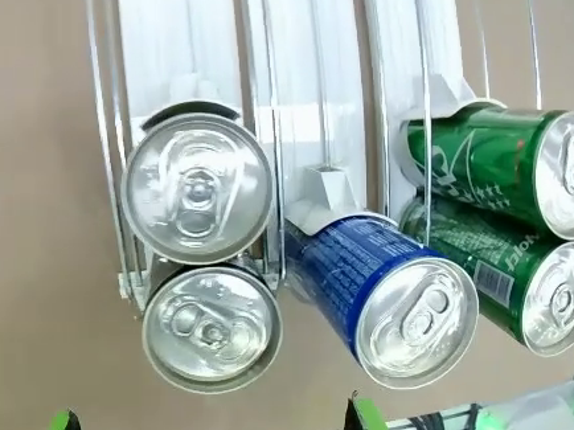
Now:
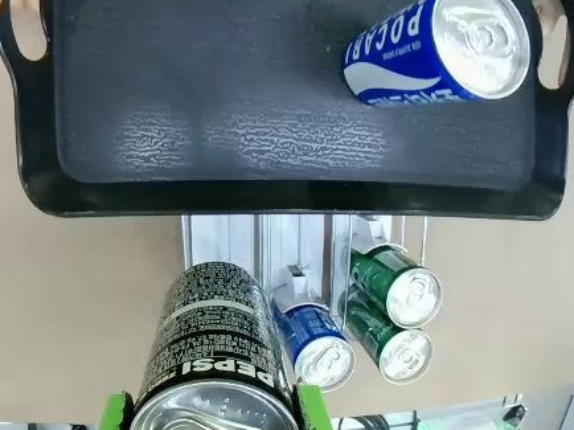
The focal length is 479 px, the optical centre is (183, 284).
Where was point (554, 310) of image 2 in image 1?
out of view
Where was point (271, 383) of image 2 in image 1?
moved
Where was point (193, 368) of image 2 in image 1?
moved
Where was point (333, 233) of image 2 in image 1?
[377, 106]
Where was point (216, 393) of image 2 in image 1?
moved
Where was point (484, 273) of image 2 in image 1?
out of view
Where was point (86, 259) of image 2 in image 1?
out of view
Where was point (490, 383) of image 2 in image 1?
out of view
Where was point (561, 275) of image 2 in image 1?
out of view
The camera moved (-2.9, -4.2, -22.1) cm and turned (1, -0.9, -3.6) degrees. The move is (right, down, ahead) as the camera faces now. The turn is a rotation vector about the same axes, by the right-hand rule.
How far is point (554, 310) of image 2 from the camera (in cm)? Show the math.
Match in image 1: out of view, so can't triangulate
Estimated depth ≈ 51.2 cm
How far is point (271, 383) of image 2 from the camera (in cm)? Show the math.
Match in image 1: it moved, so can't triangulate
Estimated depth ≈ 13.0 cm
